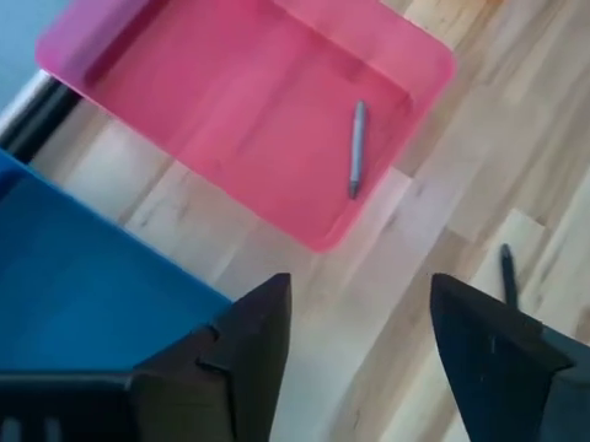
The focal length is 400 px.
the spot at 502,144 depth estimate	34.6 cm
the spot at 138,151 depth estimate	34.9 cm
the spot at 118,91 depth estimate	35.6 cm
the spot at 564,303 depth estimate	32.3 cm
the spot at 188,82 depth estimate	35.7 cm
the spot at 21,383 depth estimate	3.7 cm
